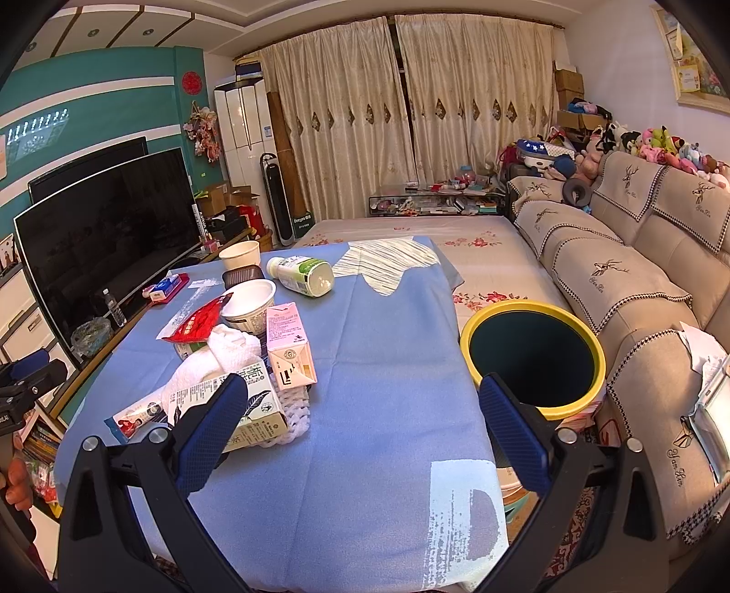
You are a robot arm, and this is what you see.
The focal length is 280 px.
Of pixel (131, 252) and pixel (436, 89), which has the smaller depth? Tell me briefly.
Pixel (131, 252) is the nearer one.

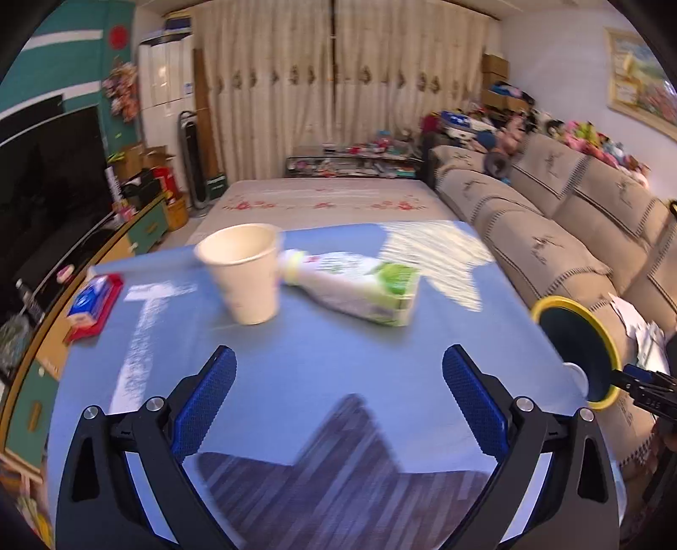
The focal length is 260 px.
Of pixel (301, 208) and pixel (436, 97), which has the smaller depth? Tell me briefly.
Pixel (301, 208) is the nearer one.

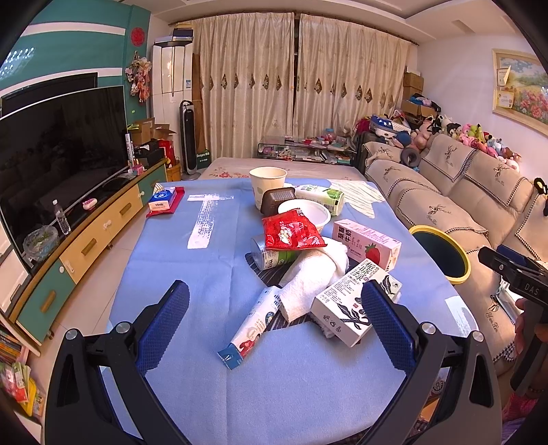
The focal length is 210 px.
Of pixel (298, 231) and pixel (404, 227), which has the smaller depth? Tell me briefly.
Pixel (298, 231) is the nearer one.

